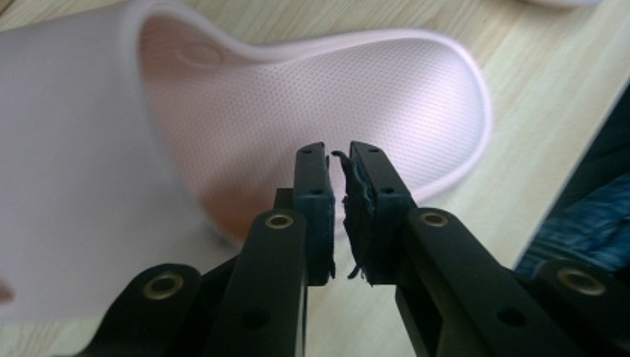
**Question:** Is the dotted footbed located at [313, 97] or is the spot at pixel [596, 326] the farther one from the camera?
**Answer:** The dotted footbed located at [313, 97] is farther.

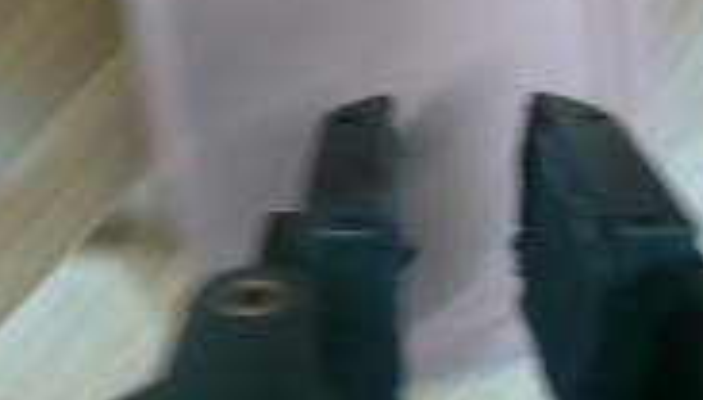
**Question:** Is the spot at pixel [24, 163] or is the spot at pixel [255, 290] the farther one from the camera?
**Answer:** The spot at pixel [24, 163] is farther.

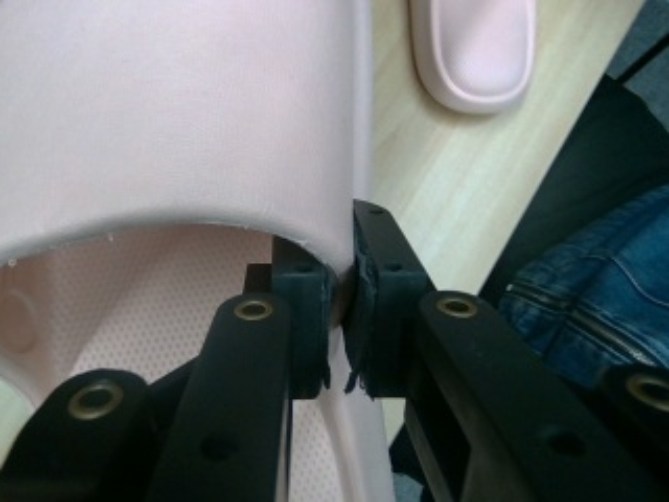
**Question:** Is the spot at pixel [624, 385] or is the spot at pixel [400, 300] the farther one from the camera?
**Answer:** The spot at pixel [400, 300] is farther.

